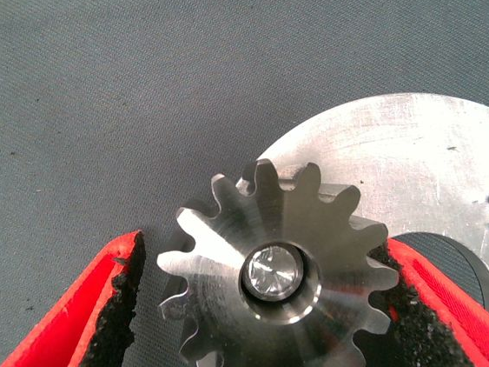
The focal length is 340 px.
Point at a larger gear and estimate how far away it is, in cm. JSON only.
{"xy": [303, 328], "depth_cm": 7.1}
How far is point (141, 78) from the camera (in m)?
0.112
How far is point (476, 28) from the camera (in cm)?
11.9
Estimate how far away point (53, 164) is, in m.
0.109
